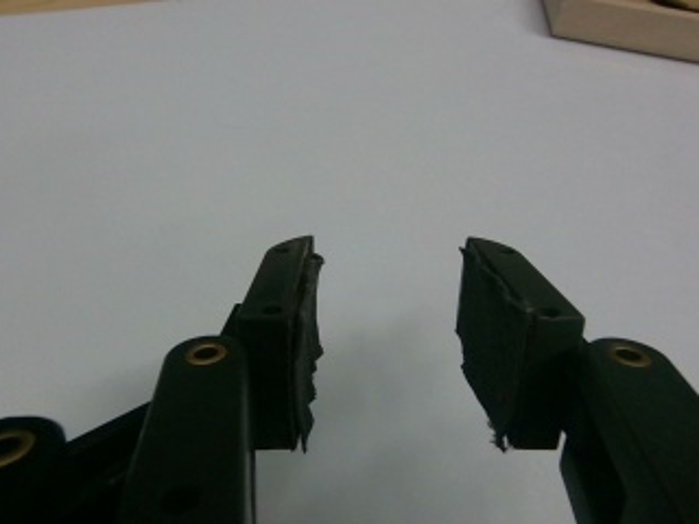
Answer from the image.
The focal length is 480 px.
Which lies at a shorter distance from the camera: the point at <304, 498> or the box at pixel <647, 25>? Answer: point at <304, 498>
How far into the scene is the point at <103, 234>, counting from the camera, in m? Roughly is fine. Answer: 0.18
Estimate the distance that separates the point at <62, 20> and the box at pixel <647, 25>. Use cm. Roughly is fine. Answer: 38
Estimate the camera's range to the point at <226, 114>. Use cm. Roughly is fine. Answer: 24
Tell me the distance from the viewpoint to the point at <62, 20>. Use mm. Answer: 284
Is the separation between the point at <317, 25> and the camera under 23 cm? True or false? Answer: false
